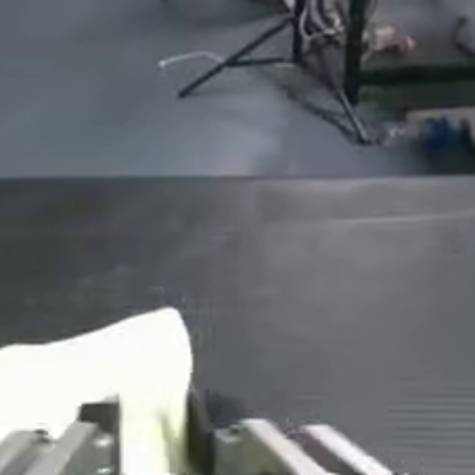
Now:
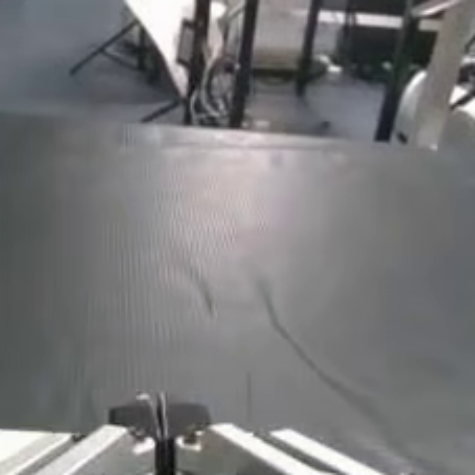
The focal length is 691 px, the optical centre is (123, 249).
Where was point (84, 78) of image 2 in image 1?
[179, 1]
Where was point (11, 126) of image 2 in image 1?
[41, 215]
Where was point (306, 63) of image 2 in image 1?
out of view
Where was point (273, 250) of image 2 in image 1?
out of view
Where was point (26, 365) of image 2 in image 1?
out of view
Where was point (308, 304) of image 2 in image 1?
out of view
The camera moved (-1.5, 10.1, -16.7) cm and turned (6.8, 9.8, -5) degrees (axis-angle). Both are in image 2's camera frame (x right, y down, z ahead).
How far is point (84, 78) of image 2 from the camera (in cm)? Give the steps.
In image 1: (179, 1)
Lens distortion: small
With the camera's turn undone = (179, 1) rotated by (-6.8, -9.8, 5) degrees = (78, 91)
Disparity in y = 91 - 78 = 13 px
Pixels from centre = 91 - 249 = -158 px
Depth = (focal length * move down - pixels from centre * move ahead) / disparity = (691 * 10.1 - (-158) * (-16.7)) / 13 = (6979.1 - 2638.6) / 13 = 4340.5 / 13 = 333.9 cm
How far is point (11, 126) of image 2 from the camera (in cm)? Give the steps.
In image 1: (41, 215)
Lens distortion: small
With the camera's turn undone = (41, 215) rotated by (-6.8, -9.8, 5) degrees = (-83, 285)
Disparity in y = 285 - 126 = 159 px
Pixels from centre = 285 - 249 = 36 px
Depth = (focal length * move down - pixels from centre * move ahead) / disparity = (691 * 10.1 - 36 * (-16.7)) / 159 = (6979.1 - (-601.2)) / 159 = 7580.3 / 159 = 47.7 cm
